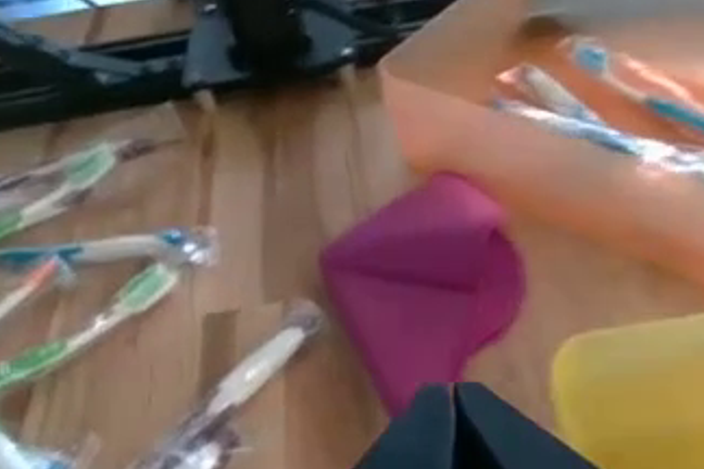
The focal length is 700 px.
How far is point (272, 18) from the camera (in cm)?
49.5
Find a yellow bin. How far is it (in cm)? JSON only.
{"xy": [700, 396], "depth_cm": 29.0}
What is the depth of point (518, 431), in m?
0.084
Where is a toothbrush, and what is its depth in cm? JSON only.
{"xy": [209, 417], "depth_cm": 32.8}
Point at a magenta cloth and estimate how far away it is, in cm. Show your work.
Location: (420, 268)
Endpoints: (350, 335), (506, 240)
Size in the image = √((506 - 350)² + (335 - 240)²) = 183 px
Physical size ≈ 9.4 cm
Depth = focal length × physical size / size in the image = 700 × 9.4 / 183 = 36.0 cm
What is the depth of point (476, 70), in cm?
47.7
